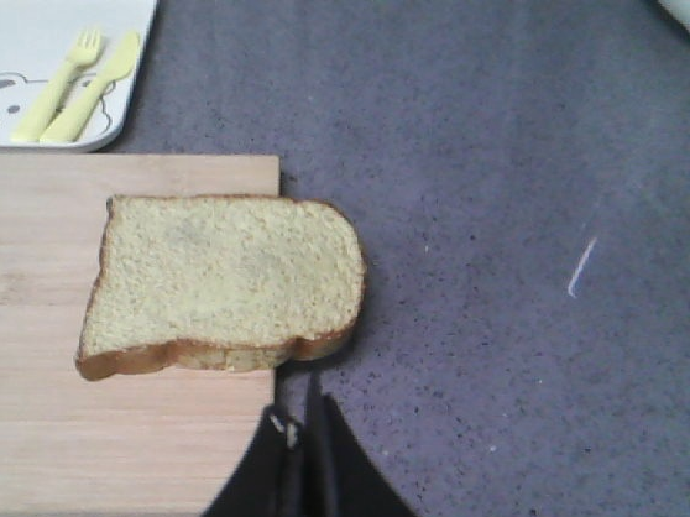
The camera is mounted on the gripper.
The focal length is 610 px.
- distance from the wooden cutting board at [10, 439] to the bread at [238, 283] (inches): 5.0
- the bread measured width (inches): 5.5
